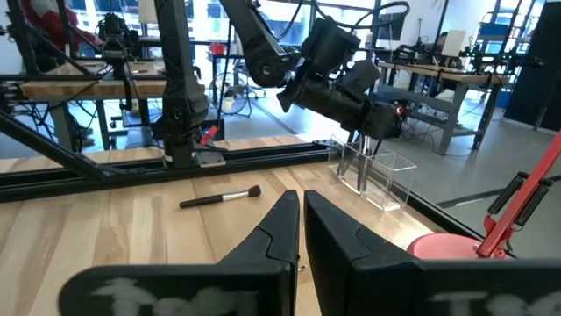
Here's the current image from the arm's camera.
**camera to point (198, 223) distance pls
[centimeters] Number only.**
42.5

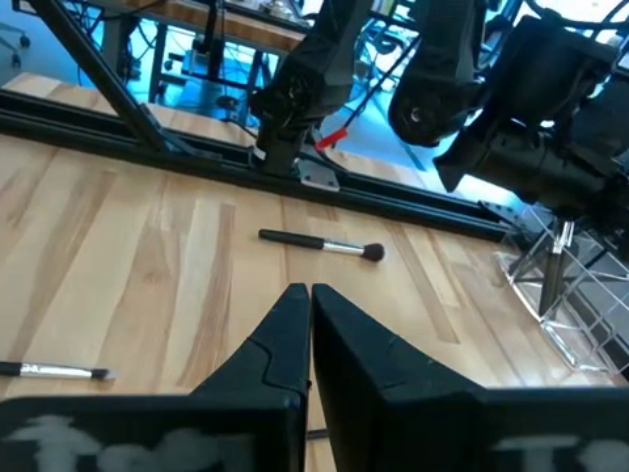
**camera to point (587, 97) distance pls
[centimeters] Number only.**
36.0

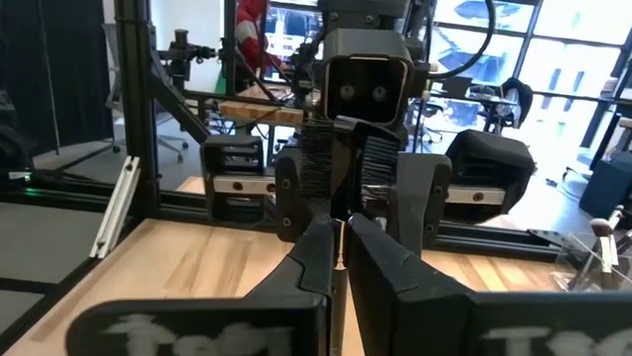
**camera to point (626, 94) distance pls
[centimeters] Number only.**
310.7

